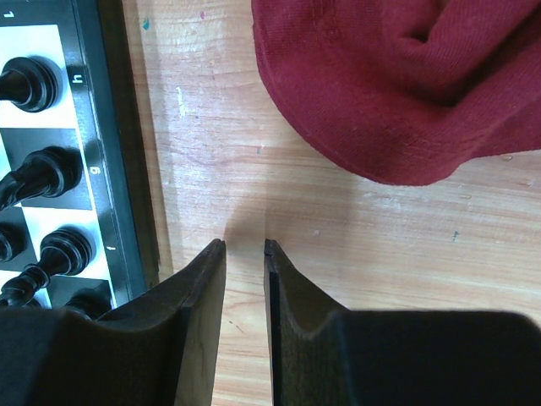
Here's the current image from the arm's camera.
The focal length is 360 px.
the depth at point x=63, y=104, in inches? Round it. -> 5
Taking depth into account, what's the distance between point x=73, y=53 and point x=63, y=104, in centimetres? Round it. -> 2
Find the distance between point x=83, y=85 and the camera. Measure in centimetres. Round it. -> 12
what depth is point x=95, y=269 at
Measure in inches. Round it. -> 6
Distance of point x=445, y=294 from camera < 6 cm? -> No.
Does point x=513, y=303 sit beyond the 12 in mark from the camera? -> No.
